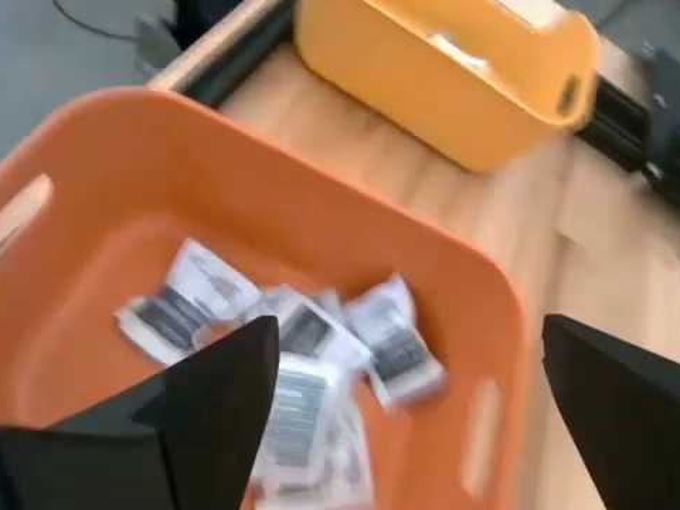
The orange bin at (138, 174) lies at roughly 20.2 centimetres from the camera.
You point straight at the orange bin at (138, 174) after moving 11.5 centimetres to the left and 2.2 centimetres up.
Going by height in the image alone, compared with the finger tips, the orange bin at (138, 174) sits higher.
